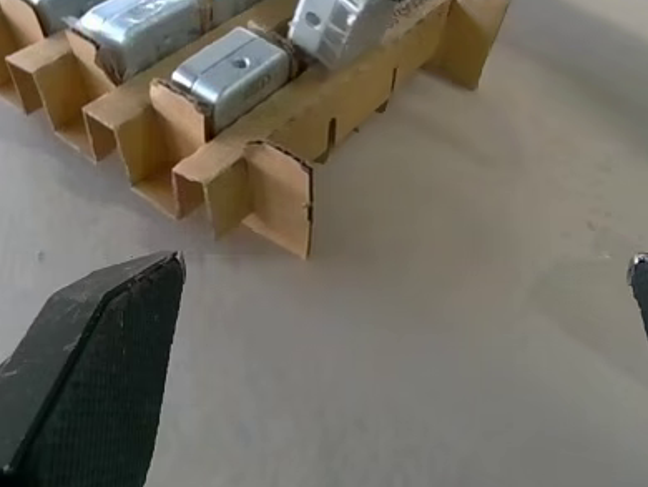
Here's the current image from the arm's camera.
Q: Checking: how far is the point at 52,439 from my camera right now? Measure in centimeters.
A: I'd say 6.3 centimeters.
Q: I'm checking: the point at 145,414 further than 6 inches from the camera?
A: no
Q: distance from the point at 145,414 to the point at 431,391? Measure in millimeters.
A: I'd say 137 millimeters.
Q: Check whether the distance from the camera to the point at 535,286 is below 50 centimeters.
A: yes
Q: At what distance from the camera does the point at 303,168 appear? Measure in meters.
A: Maybe 0.211 meters.
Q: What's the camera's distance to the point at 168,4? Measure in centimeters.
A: Close to 25.1 centimeters.
